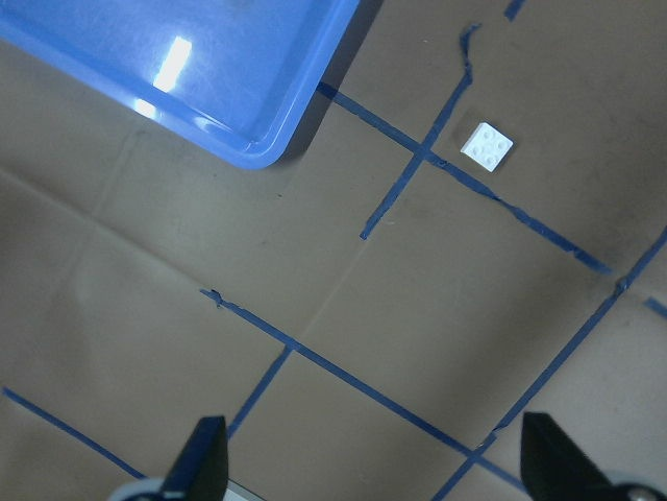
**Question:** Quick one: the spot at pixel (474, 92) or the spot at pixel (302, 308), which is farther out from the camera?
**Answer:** The spot at pixel (302, 308), I'd say.

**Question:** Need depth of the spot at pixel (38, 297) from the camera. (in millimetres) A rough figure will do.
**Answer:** That's 532mm.

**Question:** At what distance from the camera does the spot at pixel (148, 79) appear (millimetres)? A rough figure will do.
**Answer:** Looks like 463mm.

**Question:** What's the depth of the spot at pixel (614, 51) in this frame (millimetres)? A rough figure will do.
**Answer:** Depth: 422mm.

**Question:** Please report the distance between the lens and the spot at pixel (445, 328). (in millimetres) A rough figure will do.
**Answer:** Looks like 498mm.

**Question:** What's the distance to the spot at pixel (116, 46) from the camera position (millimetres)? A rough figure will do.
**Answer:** Looks like 458mm.

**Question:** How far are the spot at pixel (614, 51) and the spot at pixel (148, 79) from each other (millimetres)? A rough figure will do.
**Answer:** About 425mm apart.

